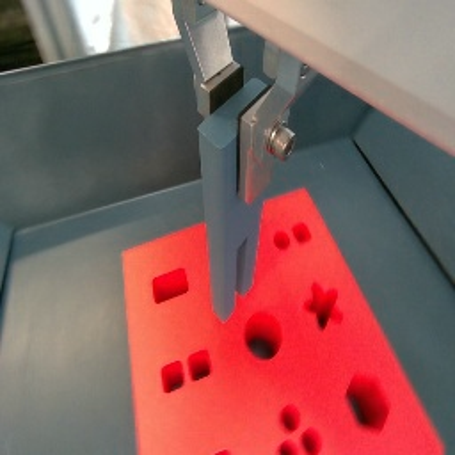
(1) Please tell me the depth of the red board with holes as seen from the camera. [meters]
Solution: Approx. 0.249 meters
